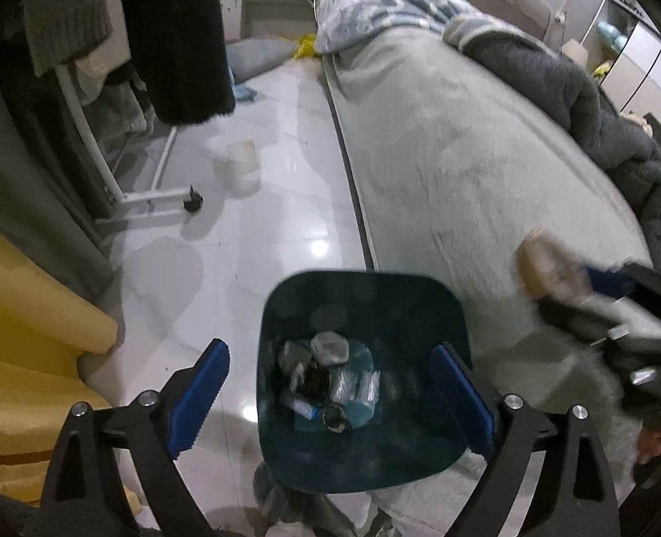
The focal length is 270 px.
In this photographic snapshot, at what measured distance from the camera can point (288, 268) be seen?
0.583 m

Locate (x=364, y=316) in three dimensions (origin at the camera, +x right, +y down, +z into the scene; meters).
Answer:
(0.054, 0.076, 0.425)

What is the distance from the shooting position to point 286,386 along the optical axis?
454 millimetres

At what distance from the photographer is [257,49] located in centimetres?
90.5

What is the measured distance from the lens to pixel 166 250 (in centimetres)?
54.3

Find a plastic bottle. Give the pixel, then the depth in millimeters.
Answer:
[353, 387], 479 millimeters

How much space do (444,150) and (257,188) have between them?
495 millimetres

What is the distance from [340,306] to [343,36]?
71.0cm

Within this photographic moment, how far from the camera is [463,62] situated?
12.58 inches

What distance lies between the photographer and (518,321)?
0.662ft

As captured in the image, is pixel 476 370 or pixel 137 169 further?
pixel 137 169

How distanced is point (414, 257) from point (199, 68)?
1.334 feet

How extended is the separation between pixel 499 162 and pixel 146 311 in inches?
25.78

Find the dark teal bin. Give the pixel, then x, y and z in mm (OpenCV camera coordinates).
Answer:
(420, 312), at (119, 58, 344)

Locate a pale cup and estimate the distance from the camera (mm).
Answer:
(241,170), 678 mm

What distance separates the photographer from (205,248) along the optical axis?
0.565 metres

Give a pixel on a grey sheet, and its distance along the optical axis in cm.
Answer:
(486,175), 24.3 cm

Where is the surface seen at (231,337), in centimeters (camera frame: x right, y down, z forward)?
(-19.6, 13.5, 50.0)

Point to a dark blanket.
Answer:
[597, 108]

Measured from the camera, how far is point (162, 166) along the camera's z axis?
0.644 m

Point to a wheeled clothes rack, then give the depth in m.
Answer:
(154, 197), 0.525 m

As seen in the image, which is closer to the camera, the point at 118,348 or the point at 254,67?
the point at 118,348

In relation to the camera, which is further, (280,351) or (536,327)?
(280,351)
